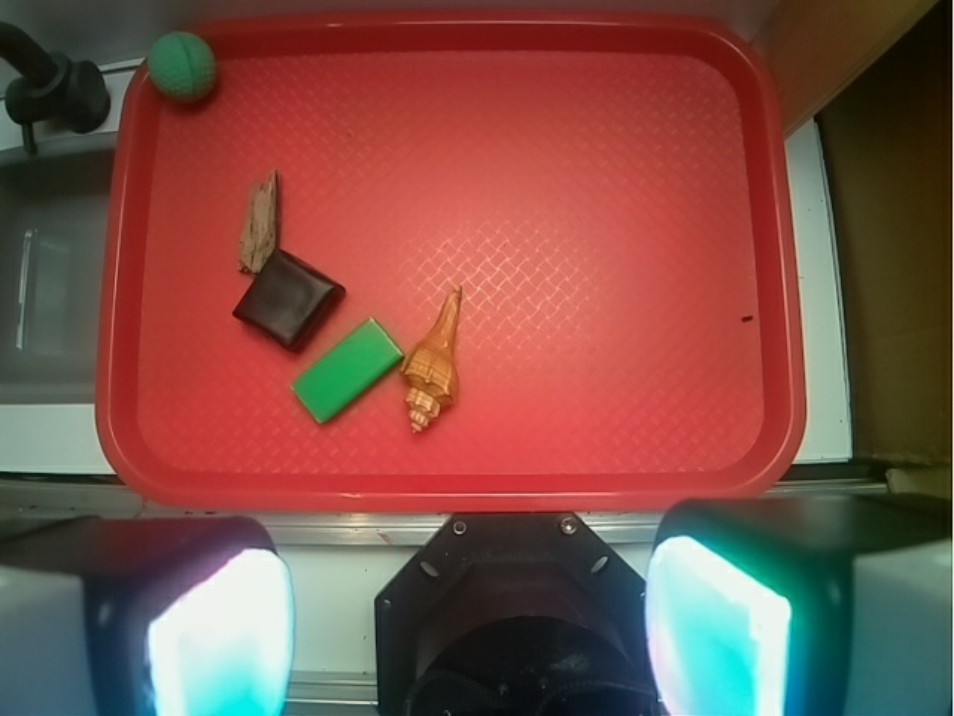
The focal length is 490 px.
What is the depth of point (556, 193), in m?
0.301
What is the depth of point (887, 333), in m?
0.267
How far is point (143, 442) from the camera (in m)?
0.293
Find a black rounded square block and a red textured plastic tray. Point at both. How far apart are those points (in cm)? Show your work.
Black rounded square block: at (288, 299), depth ≈ 27.8 cm
Red textured plastic tray: at (598, 181), depth ≈ 30.2 cm
Gap across the image ≈ 19.9 cm
Depth gap = 30.2 - 27.8 = 2.4 cm
Total distance = √(gap across the image² + depth gap²) = √(19.9² + 2.4²) = 20.0 cm
